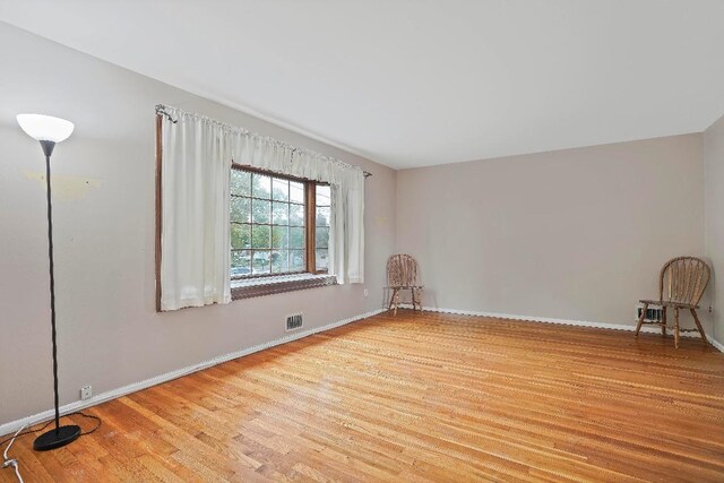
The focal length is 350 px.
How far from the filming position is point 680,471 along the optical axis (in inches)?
66.1

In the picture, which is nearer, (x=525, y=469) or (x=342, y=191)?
(x=525, y=469)

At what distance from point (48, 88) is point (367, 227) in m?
3.87

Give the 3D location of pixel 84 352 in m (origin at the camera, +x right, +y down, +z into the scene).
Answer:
(-1.89, 0.76, 2.36)

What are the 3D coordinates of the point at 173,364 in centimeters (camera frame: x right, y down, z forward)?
(-155, 102, 285)

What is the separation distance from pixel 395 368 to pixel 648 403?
1.84 metres

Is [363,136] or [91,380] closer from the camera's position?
[91,380]

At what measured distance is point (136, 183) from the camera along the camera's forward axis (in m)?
2.64

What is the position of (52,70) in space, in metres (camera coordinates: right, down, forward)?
(-2.01, -1.11, 2.24)

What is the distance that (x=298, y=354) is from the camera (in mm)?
3479

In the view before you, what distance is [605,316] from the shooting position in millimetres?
4566

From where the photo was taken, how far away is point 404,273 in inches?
230

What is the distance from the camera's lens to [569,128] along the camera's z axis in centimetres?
396

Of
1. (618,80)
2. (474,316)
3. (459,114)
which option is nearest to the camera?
(618,80)

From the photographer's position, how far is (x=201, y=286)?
117 inches

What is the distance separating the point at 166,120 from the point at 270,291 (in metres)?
1.87

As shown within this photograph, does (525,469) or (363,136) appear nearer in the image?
(525,469)

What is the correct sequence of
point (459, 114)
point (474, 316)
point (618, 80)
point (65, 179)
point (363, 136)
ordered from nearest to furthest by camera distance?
1. point (65, 179)
2. point (618, 80)
3. point (459, 114)
4. point (363, 136)
5. point (474, 316)

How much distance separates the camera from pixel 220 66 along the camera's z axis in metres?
2.57

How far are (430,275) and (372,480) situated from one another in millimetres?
4365

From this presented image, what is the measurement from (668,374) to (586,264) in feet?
6.51

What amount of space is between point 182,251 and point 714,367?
4769 mm

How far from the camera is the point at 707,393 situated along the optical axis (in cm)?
256
